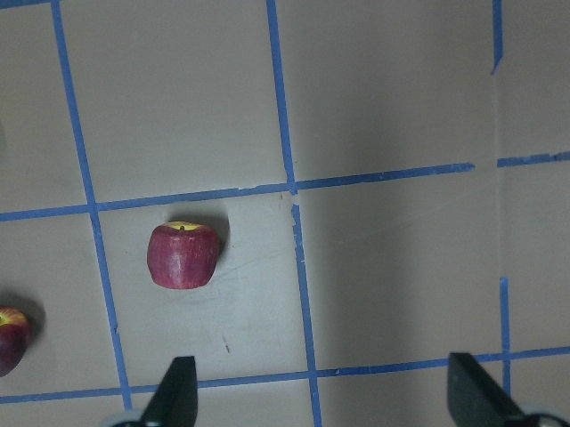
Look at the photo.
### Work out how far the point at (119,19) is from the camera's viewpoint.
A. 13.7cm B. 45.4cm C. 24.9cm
B

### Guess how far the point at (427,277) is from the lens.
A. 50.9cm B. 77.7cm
A

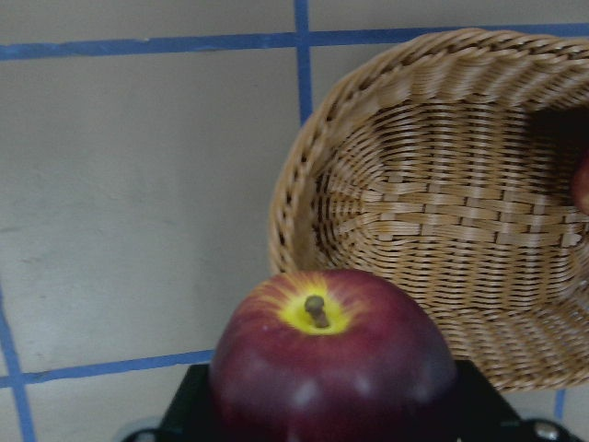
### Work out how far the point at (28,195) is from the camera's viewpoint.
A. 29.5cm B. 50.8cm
A

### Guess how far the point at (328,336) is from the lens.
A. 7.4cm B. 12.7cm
B

